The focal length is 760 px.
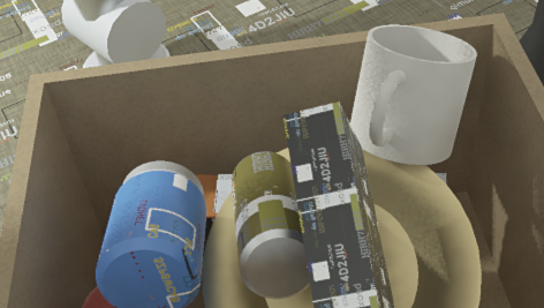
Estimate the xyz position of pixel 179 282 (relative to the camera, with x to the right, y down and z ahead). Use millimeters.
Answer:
(-63, 87, 523)

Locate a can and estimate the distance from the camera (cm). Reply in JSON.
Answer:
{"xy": [269, 226], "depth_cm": 49.2}

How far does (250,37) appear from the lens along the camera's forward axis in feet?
3.241

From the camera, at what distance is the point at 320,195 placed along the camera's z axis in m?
0.462

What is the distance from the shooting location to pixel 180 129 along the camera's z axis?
0.675 m

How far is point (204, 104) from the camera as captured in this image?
656mm

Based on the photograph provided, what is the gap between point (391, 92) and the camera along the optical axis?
53.6 centimetres

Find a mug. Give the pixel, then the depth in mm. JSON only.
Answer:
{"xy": [415, 96], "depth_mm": 560}

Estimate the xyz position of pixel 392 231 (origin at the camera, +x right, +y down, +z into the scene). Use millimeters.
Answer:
(96, 61, 605)

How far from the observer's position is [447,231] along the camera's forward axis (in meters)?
0.586

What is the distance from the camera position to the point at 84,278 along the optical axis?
2.220 ft

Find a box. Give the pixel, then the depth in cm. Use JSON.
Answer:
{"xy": [341, 246], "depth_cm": 44.9}

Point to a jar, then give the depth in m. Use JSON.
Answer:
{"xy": [153, 241], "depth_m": 0.509}

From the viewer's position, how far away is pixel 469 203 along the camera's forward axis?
2.537 ft
